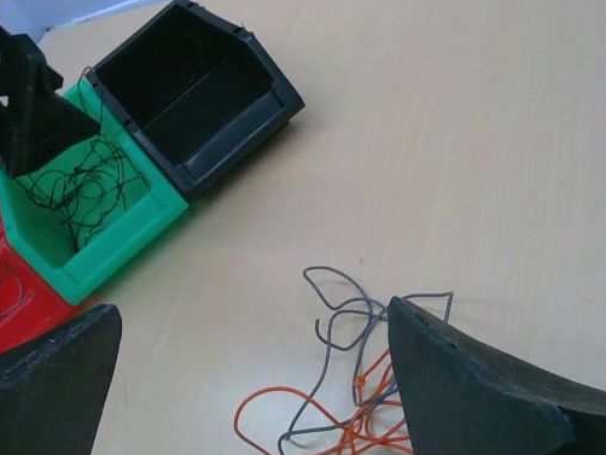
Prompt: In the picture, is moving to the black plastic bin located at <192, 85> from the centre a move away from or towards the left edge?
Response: Towards

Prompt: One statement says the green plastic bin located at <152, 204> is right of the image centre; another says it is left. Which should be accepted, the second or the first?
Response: The second

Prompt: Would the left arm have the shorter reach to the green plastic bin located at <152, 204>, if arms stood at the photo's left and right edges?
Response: Yes

